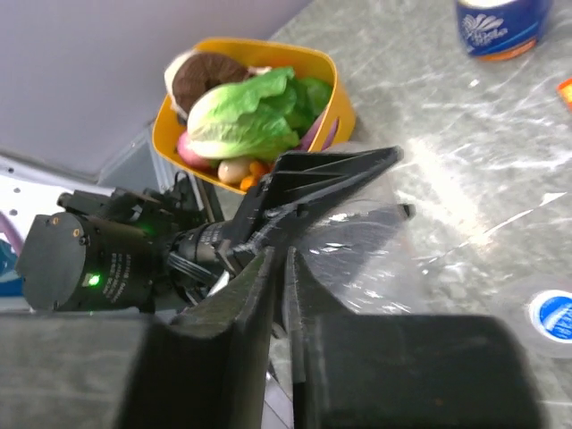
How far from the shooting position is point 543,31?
0.43 metres

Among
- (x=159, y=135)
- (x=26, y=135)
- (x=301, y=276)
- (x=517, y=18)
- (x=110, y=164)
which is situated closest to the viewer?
(x=301, y=276)

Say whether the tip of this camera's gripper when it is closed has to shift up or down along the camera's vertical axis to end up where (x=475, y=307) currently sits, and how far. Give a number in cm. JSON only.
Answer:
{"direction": "down", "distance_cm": 9.1}

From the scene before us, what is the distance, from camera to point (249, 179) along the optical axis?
0.51 meters

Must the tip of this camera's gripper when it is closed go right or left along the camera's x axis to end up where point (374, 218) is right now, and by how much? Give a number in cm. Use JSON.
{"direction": "right", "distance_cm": 5.7}

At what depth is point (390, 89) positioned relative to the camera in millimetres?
521

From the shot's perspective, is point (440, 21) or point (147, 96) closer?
point (440, 21)

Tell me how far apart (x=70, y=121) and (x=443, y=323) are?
33.04 inches

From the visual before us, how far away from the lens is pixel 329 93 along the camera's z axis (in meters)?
0.50

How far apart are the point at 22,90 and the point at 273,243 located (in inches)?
26.83

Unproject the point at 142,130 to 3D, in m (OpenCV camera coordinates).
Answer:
(-0.341, -0.187, 0.794)

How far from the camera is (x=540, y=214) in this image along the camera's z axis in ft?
1.29

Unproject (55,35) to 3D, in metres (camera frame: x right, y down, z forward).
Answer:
(-0.385, -0.288, 0.565)

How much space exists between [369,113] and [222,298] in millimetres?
490

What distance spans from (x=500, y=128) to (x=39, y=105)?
30.39 inches

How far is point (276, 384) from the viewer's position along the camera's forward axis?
49.9cm

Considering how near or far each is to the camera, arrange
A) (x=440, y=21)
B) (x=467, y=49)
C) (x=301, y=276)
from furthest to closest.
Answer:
(x=440, y=21) > (x=467, y=49) > (x=301, y=276)

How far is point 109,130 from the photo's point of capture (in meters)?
0.76

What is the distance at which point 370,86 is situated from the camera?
1.770 feet

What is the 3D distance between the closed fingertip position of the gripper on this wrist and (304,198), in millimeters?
59

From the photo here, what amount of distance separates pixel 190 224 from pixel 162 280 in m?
0.40

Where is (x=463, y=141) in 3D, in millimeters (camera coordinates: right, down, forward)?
(221, -92, 453)

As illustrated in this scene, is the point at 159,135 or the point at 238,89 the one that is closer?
the point at 238,89

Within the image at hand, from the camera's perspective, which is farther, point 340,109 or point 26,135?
point 26,135

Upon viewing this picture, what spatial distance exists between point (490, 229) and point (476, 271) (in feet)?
0.17

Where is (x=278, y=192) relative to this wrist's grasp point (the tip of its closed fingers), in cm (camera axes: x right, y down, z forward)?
(-0.3, -3.1, 6.7)

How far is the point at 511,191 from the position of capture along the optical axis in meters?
0.41
